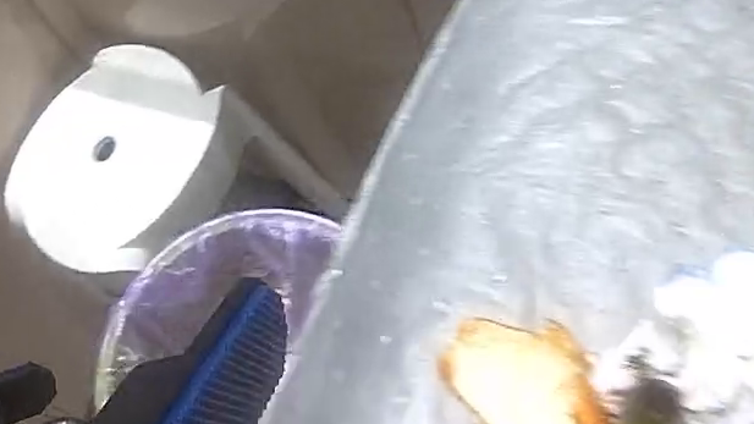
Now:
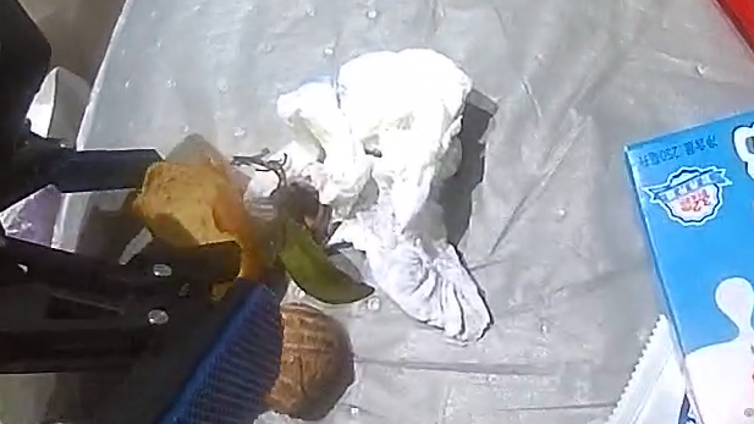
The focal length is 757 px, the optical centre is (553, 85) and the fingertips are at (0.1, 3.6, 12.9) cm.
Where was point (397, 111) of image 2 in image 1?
out of view
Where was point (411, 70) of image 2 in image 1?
out of view
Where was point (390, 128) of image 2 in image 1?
out of view
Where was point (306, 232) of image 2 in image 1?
out of view
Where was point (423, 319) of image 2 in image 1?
out of view
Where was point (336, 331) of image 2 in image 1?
out of view
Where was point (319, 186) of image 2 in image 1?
[687, 390]
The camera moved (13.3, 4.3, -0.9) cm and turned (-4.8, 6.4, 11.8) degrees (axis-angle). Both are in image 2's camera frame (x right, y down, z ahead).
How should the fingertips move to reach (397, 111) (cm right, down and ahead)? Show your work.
Match in image 1: out of view, so can't triangulate
Estimated depth ≈ 30.0 cm
Right of the camera = (x - centre x) × depth / focal length = (397 - 553) × 30.0 / 757 = -6.2 cm
Down from the camera = (y - centre y) × depth / focal length = (111 - 85) × 30.0 / 757 = 1.0 cm
Offset = (right, down, depth) - fingertips = (-6.2, 1.0, 30.0) - (0.1, 3.6, 12.9) = (-6.3, -2.6, 17.1) cm
Between the fingers? no
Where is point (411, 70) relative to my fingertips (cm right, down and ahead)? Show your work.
Match in image 1: out of view, so can't triangulate
Estimated depth ≈ 30.6 cm
Right of the camera = (x - centre x) × depth / focal length = (411 - 553) × 30.6 / 757 = -5.7 cm
Down from the camera = (y - centre y) × depth / focal length = (70 - 85) × 30.6 / 757 = -0.6 cm
Offset = (right, down, depth) - fingertips = (-5.7, -0.6, 30.6) - (0.1, 3.6, 12.9) = (-5.8, -4.2, 17.7) cm
Between the fingers? no
